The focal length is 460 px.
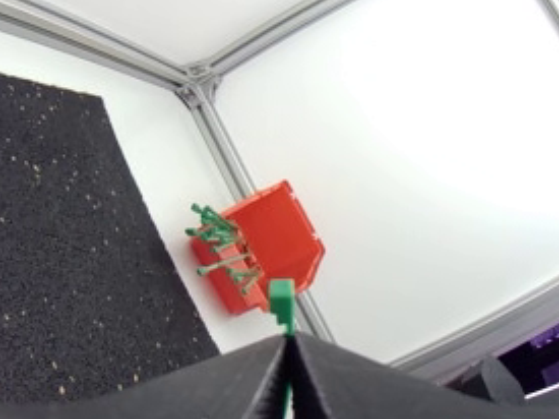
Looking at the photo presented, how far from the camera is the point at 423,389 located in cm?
5.9

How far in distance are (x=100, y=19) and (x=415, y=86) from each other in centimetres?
57.7

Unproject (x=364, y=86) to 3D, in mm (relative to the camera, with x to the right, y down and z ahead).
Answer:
(165, -240, 864)

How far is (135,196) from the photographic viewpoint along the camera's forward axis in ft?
1.781

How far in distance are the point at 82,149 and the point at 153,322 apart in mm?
206

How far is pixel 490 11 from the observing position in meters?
0.787

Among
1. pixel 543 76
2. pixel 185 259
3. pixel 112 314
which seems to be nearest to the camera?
pixel 112 314

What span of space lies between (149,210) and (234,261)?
0.424ft

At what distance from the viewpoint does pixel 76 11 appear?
1.817 ft

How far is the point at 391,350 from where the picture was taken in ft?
2.882

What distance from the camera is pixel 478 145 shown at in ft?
2.671

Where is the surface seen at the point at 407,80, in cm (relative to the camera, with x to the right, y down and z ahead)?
(24.6, -25.0, 84.2)

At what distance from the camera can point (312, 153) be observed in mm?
899

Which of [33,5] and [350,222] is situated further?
[350,222]

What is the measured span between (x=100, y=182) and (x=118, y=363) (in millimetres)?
208

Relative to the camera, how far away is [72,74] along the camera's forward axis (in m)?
0.557

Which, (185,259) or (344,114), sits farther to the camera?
(344,114)

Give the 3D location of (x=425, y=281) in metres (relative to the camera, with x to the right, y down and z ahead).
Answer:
(0.283, 0.139, 0.855)

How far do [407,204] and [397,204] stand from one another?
20 mm

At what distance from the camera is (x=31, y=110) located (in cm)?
42.3

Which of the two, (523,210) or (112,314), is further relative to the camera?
(523,210)

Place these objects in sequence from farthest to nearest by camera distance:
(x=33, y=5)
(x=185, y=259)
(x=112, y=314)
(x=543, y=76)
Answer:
(x=543, y=76) > (x=185, y=259) > (x=33, y=5) > (x=112, y=314)

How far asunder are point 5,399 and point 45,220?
174mm
